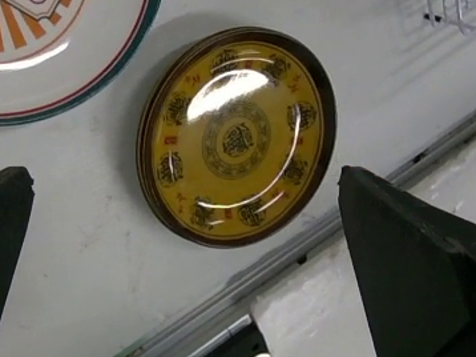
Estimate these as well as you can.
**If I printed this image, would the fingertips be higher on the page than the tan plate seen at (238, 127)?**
no

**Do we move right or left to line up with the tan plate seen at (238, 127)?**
right

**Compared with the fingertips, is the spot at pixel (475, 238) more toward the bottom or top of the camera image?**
bottom

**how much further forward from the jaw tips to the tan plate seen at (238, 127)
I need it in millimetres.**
141 millimetres

